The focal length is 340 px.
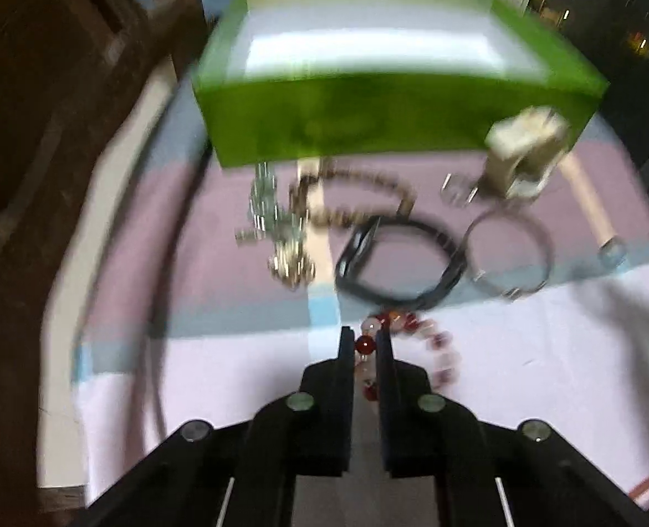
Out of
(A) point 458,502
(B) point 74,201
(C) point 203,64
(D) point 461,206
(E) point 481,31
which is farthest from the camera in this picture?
(E) point 481,31

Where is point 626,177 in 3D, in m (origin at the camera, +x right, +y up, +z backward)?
(0.275, 0.078, -0.213)

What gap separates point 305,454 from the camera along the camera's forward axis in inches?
2.58

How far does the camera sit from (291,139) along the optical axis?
202mm

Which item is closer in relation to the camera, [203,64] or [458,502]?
[458,502]

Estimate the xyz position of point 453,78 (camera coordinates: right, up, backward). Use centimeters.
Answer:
(7.1, 10.5, -16.3)

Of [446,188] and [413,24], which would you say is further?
[413,24]

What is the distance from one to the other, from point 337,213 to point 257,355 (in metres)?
0.09

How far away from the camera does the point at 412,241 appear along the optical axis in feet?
0.63

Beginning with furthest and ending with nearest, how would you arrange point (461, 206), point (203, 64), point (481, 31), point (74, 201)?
point (481, 31)
point (461, 206)
point (203, 64)
point (74, 201)

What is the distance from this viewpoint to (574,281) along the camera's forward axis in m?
0.18

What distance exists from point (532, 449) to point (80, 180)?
188 mm

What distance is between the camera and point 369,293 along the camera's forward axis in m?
0.17

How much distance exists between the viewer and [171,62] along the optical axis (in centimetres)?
19.9

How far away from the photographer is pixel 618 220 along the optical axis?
0.640 ft

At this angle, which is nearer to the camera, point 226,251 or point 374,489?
point 374,489

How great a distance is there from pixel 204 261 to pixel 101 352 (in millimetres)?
80

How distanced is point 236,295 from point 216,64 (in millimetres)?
144

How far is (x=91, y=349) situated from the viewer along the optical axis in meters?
0.12

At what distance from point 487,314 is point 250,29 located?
0.34 meters

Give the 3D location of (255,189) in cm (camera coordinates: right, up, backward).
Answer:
(-4.4, 4.6, -20.7)

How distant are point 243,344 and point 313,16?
32.2 cm

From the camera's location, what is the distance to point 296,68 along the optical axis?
159 millimetres
